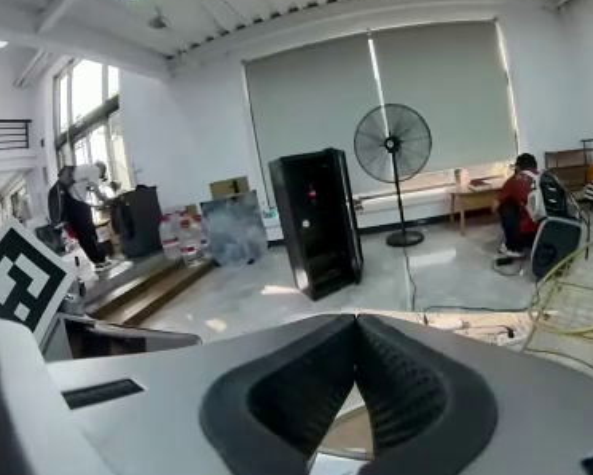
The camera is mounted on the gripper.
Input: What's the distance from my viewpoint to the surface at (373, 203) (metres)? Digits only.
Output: 2.779
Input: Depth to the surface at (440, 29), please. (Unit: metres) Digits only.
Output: 1.904
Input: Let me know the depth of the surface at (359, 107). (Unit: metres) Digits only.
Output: 2.592
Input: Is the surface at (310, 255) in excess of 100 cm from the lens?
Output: Yes
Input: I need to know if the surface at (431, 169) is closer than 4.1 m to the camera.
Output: Yes
